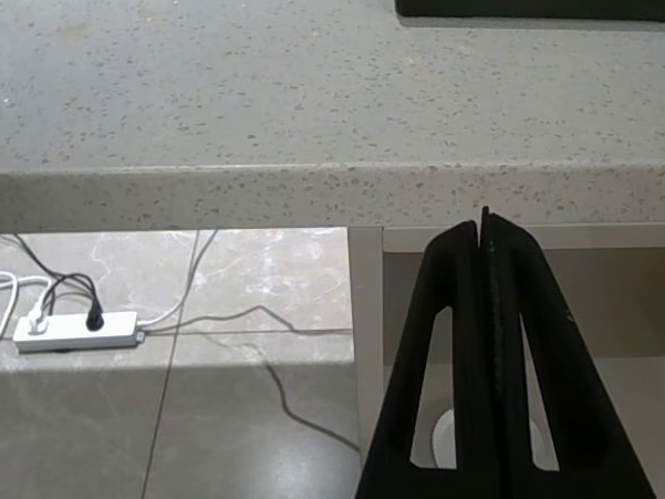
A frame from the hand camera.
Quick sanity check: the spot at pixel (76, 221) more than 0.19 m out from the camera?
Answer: Yes
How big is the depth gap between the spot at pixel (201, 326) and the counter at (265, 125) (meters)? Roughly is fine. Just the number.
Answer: 0.96
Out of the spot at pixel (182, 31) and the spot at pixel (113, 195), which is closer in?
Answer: spot at pixel (113, 195)
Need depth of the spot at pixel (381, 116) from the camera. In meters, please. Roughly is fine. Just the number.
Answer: 0.36
